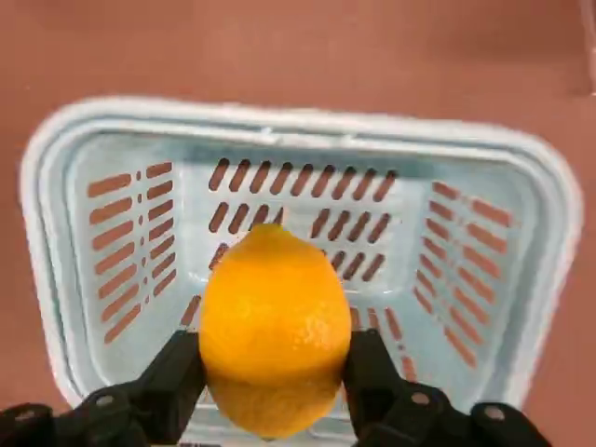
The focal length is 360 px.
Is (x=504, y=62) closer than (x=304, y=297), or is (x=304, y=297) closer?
(x=304, y=297)

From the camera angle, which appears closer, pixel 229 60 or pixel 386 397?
pixel 386 397

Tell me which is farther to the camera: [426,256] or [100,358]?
[426,256]

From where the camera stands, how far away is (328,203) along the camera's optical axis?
385 millimetres

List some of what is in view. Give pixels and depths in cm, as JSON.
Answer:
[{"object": "yellow fruit", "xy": [275, 330], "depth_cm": 11.0}]

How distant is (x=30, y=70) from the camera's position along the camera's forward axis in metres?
0.350

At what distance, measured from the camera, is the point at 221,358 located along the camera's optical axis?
0.114 meters

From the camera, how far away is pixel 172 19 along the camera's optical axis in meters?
0.335

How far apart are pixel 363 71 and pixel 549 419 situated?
500 mm

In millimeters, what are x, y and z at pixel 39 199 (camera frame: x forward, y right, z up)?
(204, -149, 16)

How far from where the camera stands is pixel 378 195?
1.257 feet

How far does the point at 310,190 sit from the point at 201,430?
0.780 ft

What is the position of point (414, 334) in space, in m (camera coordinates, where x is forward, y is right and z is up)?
(0.355, 0.113, -0.106)

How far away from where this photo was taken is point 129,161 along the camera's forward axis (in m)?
0.275

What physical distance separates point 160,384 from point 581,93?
1.436ft

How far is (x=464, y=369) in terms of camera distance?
0.286m

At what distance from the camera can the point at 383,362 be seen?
0.114 metres

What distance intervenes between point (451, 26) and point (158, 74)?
28.3cm
